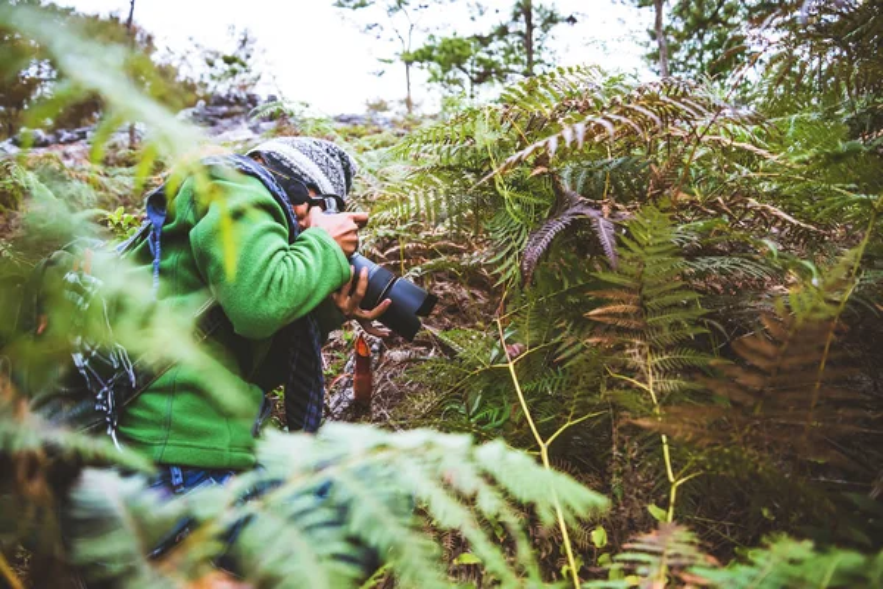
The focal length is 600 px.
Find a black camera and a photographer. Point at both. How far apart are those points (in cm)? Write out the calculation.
Black camera: at (386, 287), depth ≈ 136.7 cm
Photographer: at (252, 305), depth ≈ 111.5 cm
Offset in the image plane ≈ 22.9 cm
Depth offset = 136.7 - 111.5 = 25.2 cm
Distance = √(offset in the image plane² + depth offset²) = √(22.9² + 25.2²) = 34.1 cm
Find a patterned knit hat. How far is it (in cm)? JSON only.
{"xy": [309, 162], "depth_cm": 146.4}
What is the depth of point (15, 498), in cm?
61.9
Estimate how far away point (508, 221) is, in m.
1.317
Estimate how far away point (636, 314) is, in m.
1.045
